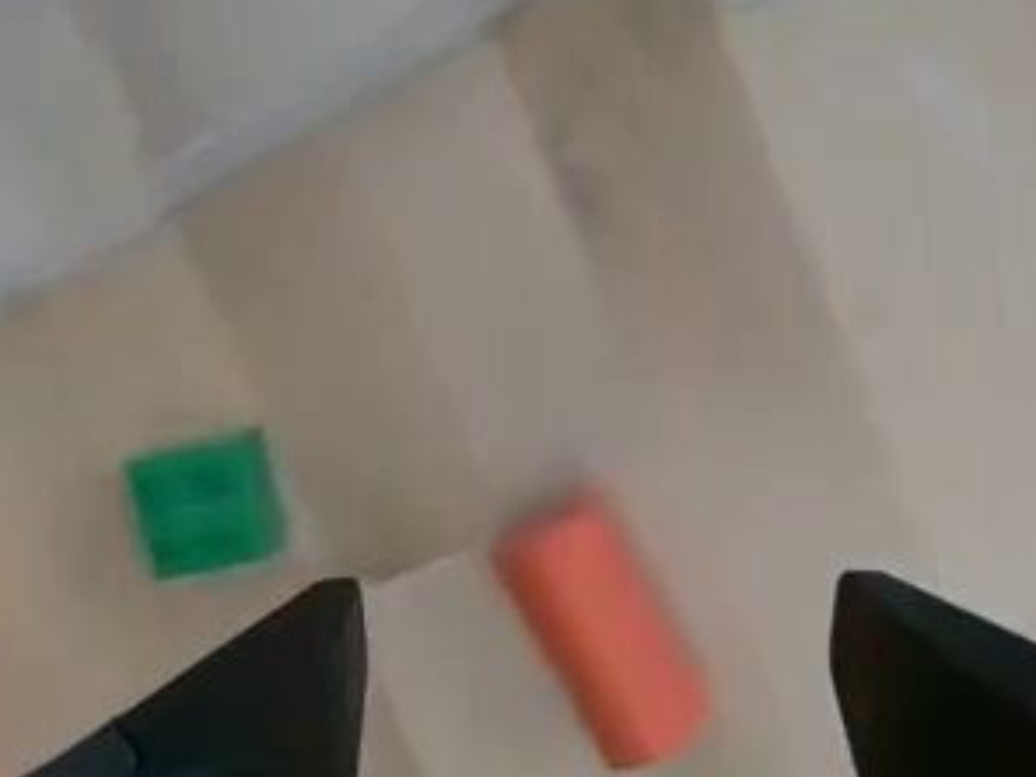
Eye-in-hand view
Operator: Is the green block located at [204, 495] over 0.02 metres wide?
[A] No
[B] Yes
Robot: B
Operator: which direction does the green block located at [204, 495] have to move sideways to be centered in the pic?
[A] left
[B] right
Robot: B
